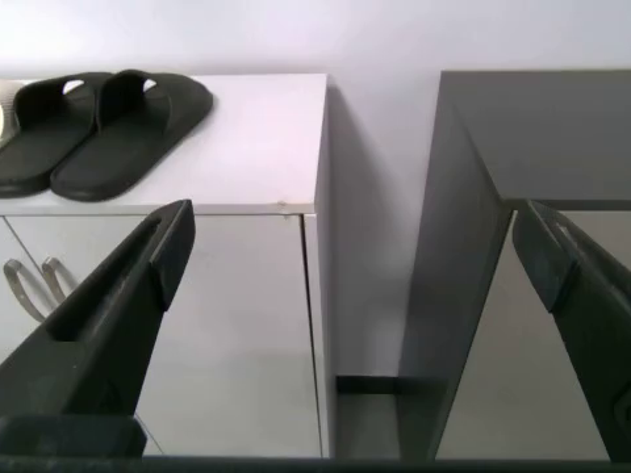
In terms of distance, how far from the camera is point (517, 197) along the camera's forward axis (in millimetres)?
334

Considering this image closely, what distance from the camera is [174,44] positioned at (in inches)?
19.93

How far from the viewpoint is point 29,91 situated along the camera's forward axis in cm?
45.2

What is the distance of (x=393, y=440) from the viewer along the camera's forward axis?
33.81 inches

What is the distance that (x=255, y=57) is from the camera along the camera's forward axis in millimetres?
518

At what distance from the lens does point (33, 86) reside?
1.495 feet

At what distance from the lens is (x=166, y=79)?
480mm

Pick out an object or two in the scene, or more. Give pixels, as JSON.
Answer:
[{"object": "black slippers", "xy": [93, 112]}]
